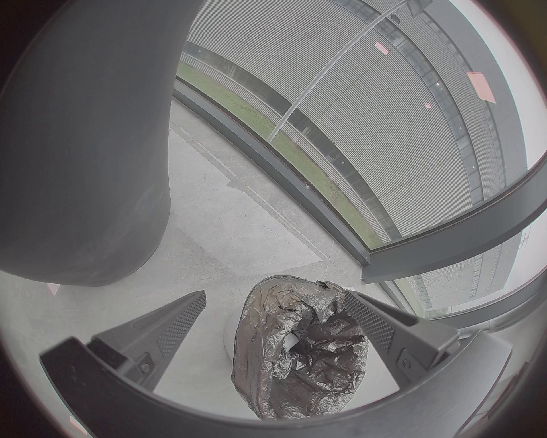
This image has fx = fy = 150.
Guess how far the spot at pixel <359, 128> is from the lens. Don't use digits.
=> sixteen inches
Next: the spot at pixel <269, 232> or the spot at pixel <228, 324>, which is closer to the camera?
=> the spot at pixel <228, 324>
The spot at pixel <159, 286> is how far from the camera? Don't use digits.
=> ten inches
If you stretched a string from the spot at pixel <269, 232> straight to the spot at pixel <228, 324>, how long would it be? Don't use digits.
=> eleven inches
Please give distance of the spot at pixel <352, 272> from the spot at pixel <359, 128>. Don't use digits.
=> twenty-three inches
